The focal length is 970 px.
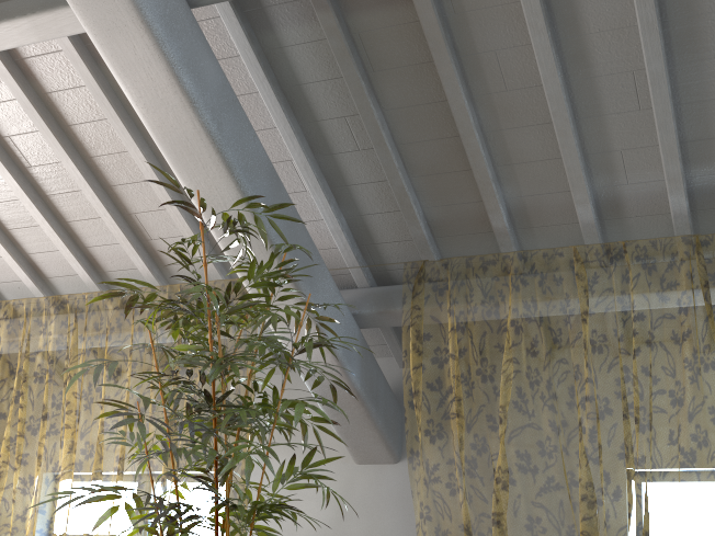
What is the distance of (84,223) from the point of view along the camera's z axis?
5591mm

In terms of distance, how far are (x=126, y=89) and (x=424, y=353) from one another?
841 centimetres

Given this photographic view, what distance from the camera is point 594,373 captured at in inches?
416

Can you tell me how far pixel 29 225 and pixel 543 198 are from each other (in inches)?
118

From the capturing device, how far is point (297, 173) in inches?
194

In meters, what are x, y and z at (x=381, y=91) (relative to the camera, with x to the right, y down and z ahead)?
(0.11, -0.80, 4.44)

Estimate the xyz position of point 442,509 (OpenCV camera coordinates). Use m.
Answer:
(0.96, 2.73, 10.87)

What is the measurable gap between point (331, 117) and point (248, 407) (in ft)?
5.11

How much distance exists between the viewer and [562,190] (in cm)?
461

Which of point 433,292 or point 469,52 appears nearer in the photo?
point 469,52

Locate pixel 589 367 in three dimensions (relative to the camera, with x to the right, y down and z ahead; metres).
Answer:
(2.59, 1.11, 10.74)

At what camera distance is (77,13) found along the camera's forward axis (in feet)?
12.5

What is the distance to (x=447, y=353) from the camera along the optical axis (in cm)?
1153

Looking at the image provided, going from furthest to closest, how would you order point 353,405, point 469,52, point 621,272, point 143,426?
1. point 621,272
2. point 353,405
3. point 469,52
4. point 143,426

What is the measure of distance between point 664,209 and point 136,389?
10683 millimetres

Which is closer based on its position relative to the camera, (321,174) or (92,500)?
(92,500)

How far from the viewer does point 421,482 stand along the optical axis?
9898 mm

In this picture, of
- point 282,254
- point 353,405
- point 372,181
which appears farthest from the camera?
point 353,405

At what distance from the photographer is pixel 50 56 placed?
4750mm

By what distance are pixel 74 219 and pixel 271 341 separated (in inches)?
82.7

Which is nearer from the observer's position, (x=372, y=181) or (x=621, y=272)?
(x=372, y=181)

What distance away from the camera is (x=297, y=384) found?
19.9 ft

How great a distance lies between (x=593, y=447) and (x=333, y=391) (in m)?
6.98
